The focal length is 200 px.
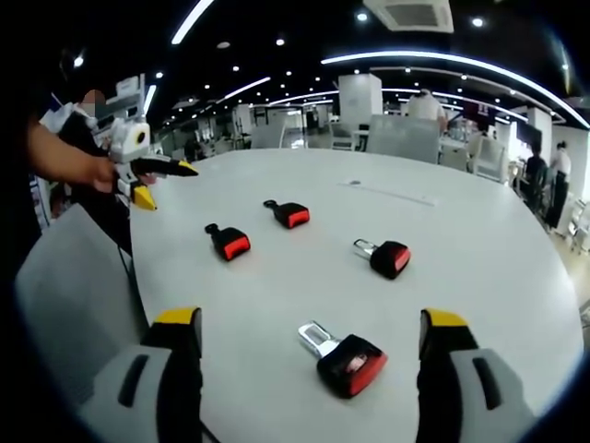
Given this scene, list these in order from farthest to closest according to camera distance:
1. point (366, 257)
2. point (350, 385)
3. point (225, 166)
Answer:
1. point (225, 166)
2. point (366, 257)
3. point (350, 385)

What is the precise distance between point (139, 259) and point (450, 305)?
550 mm

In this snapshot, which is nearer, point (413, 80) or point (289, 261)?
point (289, 261)

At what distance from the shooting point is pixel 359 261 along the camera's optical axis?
0.893 feet

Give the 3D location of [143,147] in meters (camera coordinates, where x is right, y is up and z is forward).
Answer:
(-0.290, 0.144, 0.245)

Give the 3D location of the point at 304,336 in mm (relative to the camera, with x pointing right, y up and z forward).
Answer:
(3, -114, 178)

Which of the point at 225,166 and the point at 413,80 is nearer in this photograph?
the point at 225,166

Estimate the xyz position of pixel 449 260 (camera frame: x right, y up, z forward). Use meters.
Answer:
(0.236, -0.055, 0.243)

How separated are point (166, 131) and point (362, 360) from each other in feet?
24.50

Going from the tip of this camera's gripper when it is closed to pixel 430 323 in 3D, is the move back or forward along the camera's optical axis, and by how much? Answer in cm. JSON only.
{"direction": "back", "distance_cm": 5.1}

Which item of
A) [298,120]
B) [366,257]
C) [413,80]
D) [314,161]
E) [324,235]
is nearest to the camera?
[366,257]

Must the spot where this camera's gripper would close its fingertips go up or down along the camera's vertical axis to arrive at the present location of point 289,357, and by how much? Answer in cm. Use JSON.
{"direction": "down", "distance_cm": 6.6}

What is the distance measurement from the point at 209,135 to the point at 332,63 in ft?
14.91

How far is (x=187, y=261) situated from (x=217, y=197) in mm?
316

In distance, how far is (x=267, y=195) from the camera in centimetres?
54.2

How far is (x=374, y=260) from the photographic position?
246 mm

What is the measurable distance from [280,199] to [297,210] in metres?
0.15

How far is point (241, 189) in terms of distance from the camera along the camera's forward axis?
24.19 inches

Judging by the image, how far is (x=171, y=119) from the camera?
483.5cm

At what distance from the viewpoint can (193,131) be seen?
17.798 ft

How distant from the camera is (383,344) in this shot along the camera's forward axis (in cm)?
15.8

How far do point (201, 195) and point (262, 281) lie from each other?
1.671ft

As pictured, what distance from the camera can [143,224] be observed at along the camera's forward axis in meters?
0.46

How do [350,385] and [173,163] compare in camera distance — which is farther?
[173,163]

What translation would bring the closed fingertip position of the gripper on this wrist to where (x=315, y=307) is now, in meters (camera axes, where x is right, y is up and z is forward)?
(0.012, -0.032, 0.085)

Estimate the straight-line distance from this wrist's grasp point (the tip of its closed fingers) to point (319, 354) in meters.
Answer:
0.07

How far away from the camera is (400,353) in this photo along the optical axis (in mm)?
144
